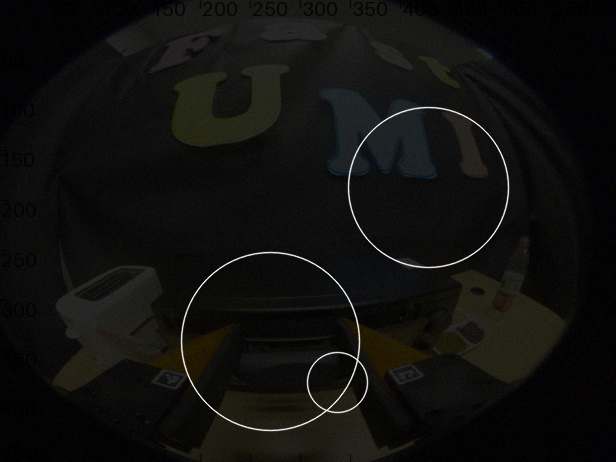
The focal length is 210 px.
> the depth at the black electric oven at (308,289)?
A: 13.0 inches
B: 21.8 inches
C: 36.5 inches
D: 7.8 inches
D
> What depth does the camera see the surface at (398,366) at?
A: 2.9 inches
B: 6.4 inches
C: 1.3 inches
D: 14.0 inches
A
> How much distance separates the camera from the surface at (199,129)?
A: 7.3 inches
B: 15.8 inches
B
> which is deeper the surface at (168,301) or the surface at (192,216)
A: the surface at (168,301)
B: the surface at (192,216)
B
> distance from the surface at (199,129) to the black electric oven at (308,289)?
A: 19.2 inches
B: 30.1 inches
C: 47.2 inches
A
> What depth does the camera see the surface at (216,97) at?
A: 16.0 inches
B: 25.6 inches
A
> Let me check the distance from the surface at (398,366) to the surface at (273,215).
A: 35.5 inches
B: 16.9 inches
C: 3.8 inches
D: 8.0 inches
B
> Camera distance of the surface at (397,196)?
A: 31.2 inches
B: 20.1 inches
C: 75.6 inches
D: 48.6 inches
B
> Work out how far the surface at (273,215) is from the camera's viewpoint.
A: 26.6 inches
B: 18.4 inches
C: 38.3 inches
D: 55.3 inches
B
